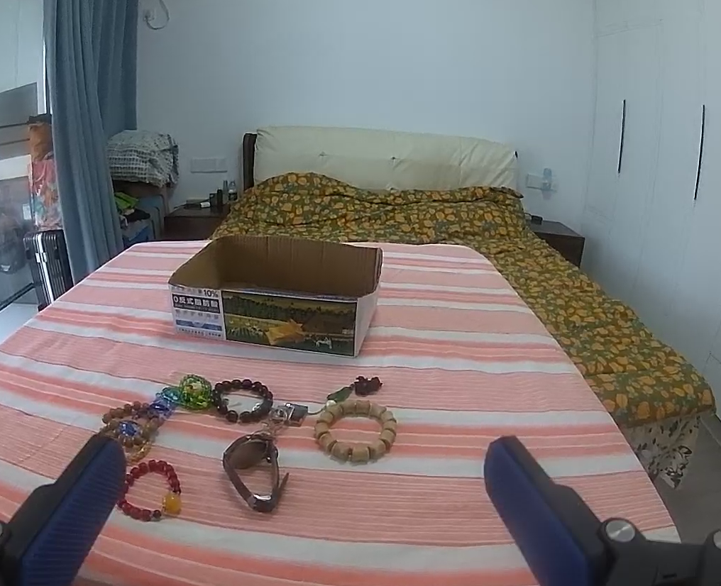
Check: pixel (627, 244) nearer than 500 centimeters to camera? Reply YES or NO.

YES

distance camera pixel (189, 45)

Looks like 241.1 centimeters.

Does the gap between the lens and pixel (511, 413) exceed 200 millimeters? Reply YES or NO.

YES

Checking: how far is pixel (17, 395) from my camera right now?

41.8 centimeters.

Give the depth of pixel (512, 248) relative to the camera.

It's roughly 218.2 centimeters from the lens.

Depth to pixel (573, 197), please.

Close to 287.0 centimeters.

